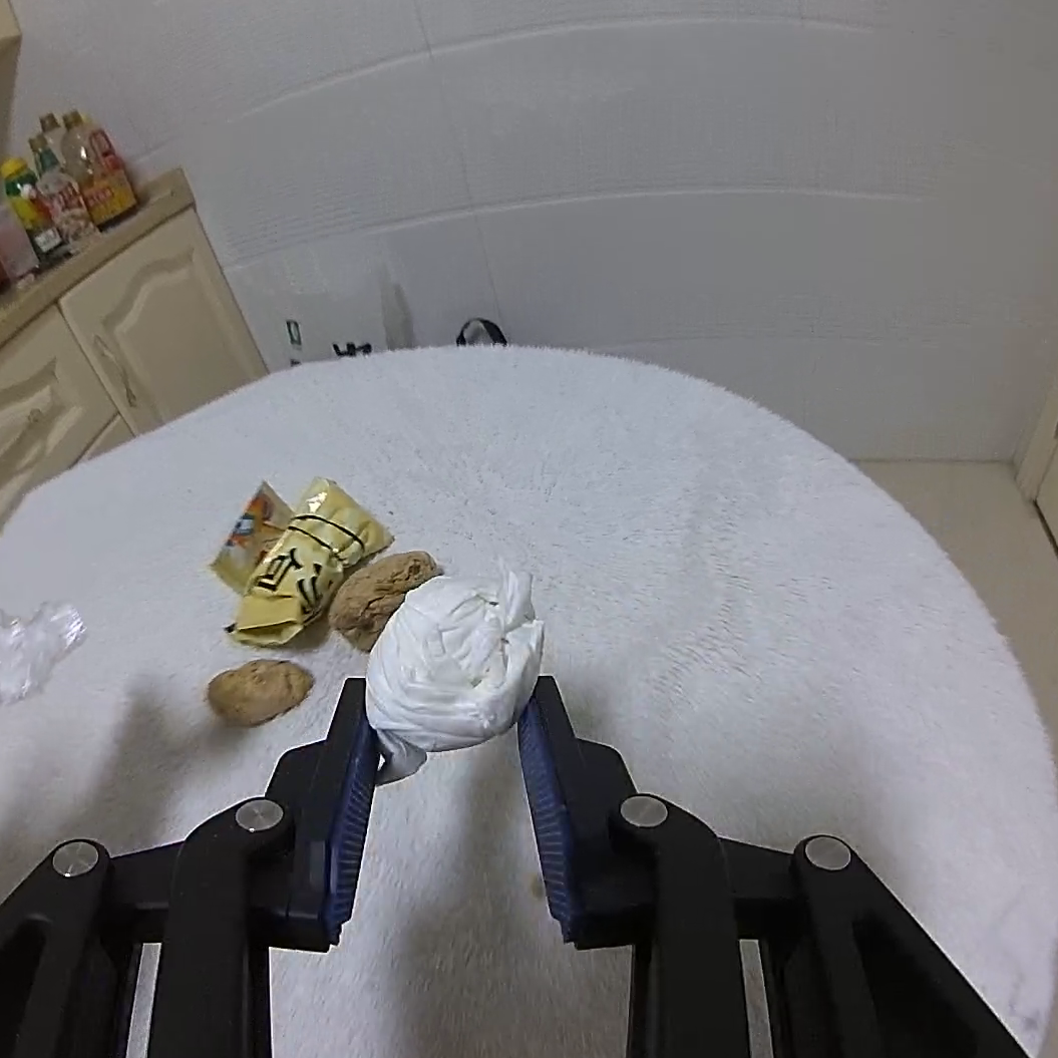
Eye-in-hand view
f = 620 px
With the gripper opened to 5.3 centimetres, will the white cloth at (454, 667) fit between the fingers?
Yes
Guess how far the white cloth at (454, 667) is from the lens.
10.5 centimetres
